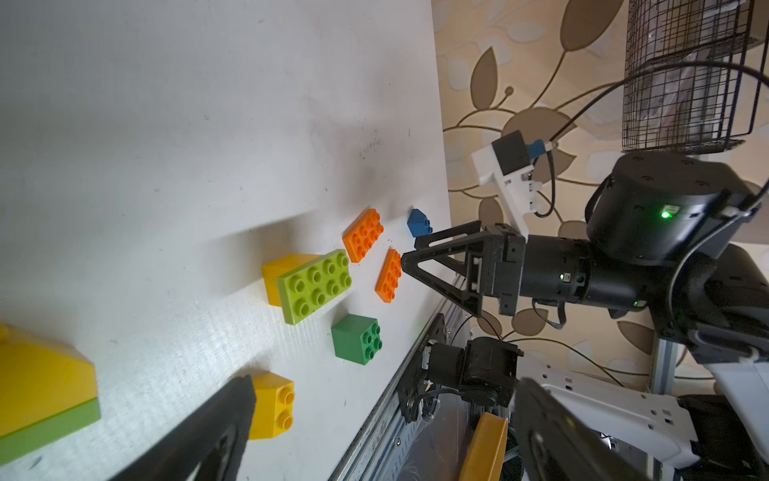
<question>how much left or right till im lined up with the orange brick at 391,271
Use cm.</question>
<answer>right: 1.0 centimeters</answer>
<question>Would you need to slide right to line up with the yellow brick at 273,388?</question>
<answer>no</answer>
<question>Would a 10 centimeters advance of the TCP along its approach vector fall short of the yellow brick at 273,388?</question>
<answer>no</answer>
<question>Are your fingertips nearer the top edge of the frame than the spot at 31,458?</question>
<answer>yes</answer>
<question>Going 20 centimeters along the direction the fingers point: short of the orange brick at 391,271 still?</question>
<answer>yes</answer>
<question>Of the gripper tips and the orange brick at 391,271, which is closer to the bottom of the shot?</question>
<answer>the gripper tips</answer>
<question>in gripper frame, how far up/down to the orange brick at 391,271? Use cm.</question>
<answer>down: 11.3 centimeters</answer>
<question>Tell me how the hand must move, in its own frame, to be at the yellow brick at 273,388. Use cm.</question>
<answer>left: 7.8 centimeters, down: 8.5 centimeters and forward: 6.2 centimeters</answer>
